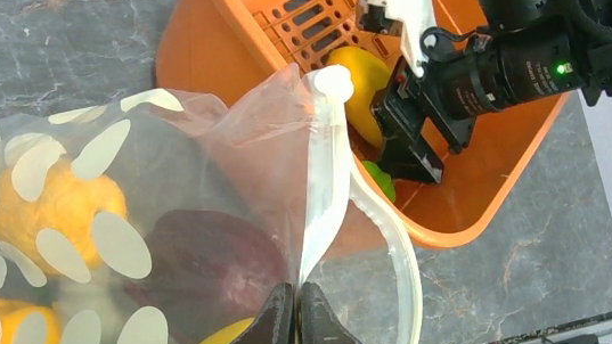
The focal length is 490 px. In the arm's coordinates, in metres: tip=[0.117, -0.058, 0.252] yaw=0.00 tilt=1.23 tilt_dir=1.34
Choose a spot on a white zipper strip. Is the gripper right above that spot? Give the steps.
White zipper strip: pixel (331, 175)
Going straight down, the gripper lands at: (111, 343)
Offset right in the image ≈ 0.001 m
Offset up in the image ≈ 0.033 m
Image right, in the arm's axes = (cos(yaw), sin(yaw)) = (cos(0.00), sin(0.00)) = (1.000, 0.000)
Image up, in the arm's axes = (-sin(yaw), cos(yaw)) = (0.000, 1.000)
Move = offset right * image right + offset up * image up = 0.001 * (1.000, 0.000) + 0.033 * (0.000, 1.000) = (0.001, 0.033) m
Goal = tip + move = (0.117, -0.058) + (0.001, 0.033) = (0.118, -0.025) m
Distance to move = sqrt(0.001^2 + 0.033^2) = 0.033 m
Lined up (within 0.02 m)? 0.033 >= 0.02, so no
